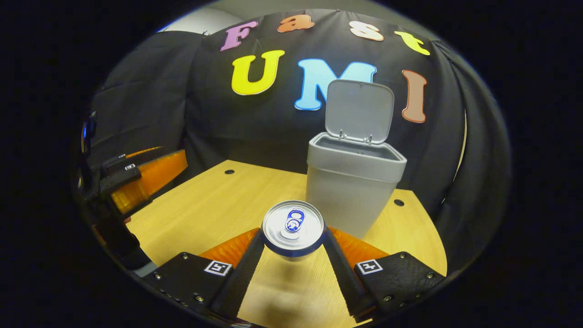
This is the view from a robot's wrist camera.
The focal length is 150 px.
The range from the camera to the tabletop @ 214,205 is 448 millimeters.
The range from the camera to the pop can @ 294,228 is 129 millimeters.
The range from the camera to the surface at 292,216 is 138 millimeters.
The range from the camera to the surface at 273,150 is 733 millimeters.
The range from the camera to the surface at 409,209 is 465 millimeters.
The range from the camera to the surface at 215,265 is 62 millimeters.
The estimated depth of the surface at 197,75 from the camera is 616 millimeters.
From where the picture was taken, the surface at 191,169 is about 827 millimeters away.
